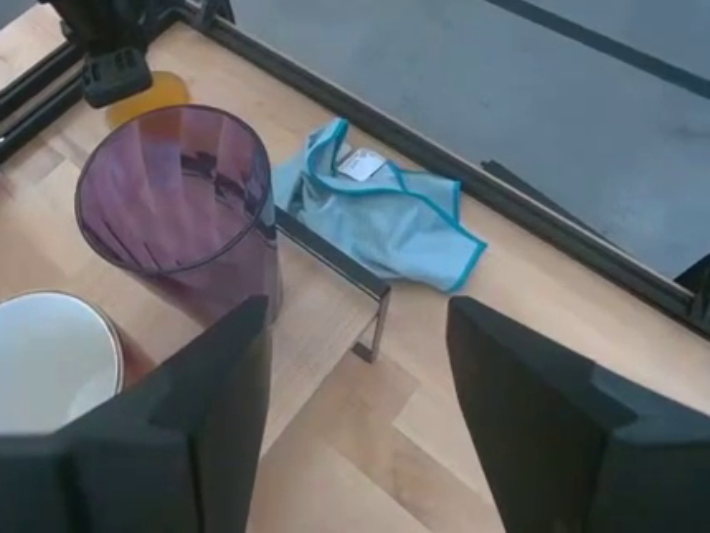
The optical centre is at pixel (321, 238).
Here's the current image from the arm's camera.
<question>Suppose the fingertips of the gripper sit at the origin. Along the camera axes, x right, y up, z backward, where is the red mug, in m?</question>
<answer>[-0.148, -0.050, -0.139]</answer>
<question>Express the tumbler's location in a fingertip-centered frame whose axes match the camera (x right, y up, z backward). Units: m.</question>
<answer>[-0.093, 0.039, -0.210]</answer>
